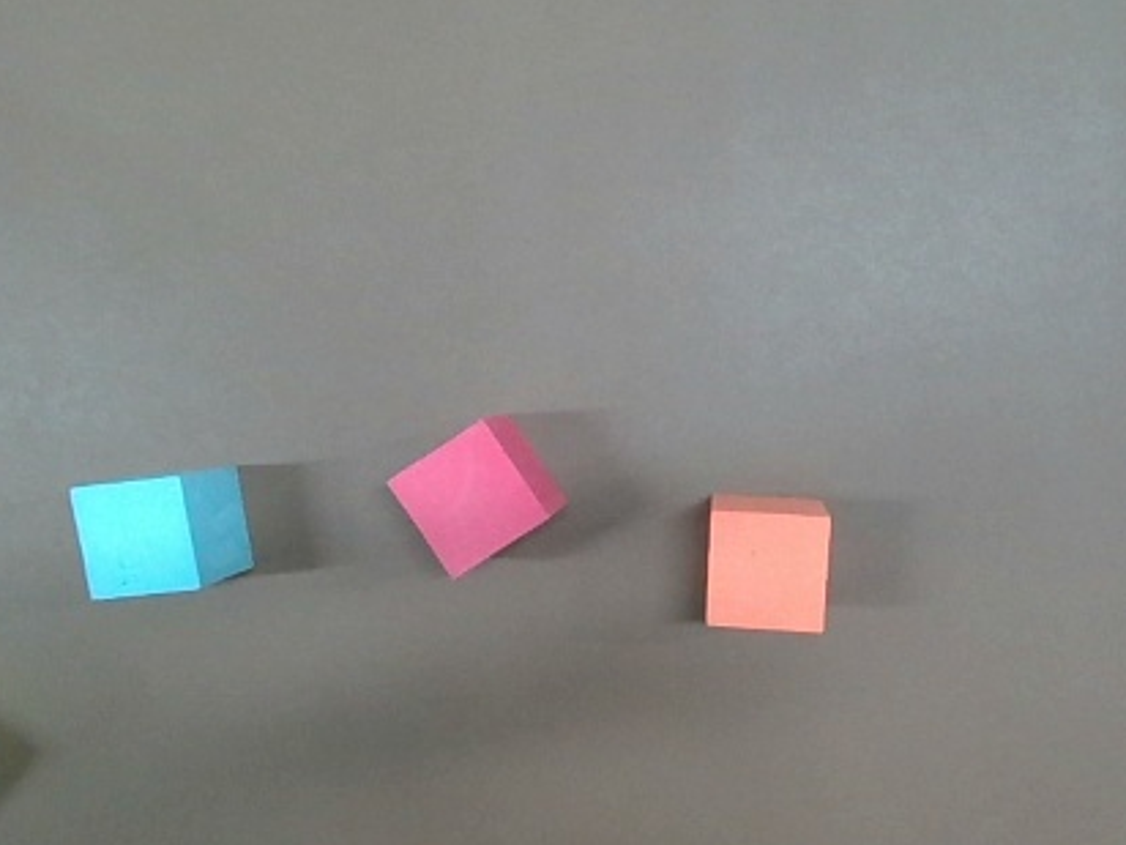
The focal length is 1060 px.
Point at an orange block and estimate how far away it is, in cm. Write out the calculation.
Location: (766, 542)
Endpoints: (765, 630), (772, 499)
Size in the image = √((772 − 765)² + (630 − 499)²) = 131 px
Real size ≈ 6.6 cm
Distance from the camera = focal length × real size / size in the image = 1060 × 6.6 / 131 = 53.4 cm
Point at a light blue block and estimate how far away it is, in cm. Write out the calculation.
Location: (165, 531)
Endpoints: (155, 479), (170, 593)
Size in the image = √((170 − 155)² + (593 − 479)²) = 115 px
Real size ≈ 5.8 cm
Distance from the camera = focal length × real size / size in the image = 1060 × 5.8 / 115 = 53.5 cm
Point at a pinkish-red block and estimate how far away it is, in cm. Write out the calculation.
Location: (479, 490)
Endpoints: (446, 444), (511, 542)
Size in the image = √((511 − 446)² + (542 − 444)²) = 118 px
Real size ≈ 5.8 cm
Distance from the camera = focal length × real size / size in the image = 1060 × 5.8 / 118 = 52.1 cm
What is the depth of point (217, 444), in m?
0.583
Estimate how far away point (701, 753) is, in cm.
60.1
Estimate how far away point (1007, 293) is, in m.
0.558
